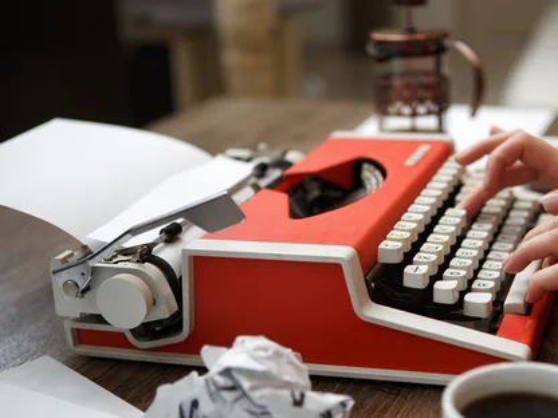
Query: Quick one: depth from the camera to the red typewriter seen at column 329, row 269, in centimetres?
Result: 81.6 cm
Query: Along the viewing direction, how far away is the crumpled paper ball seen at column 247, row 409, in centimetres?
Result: 73.6 cm
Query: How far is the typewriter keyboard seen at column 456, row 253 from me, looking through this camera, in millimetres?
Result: 884 mm
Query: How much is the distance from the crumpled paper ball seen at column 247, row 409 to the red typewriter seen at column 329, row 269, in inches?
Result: 4.5 in
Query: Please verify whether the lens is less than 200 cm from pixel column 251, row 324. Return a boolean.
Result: true
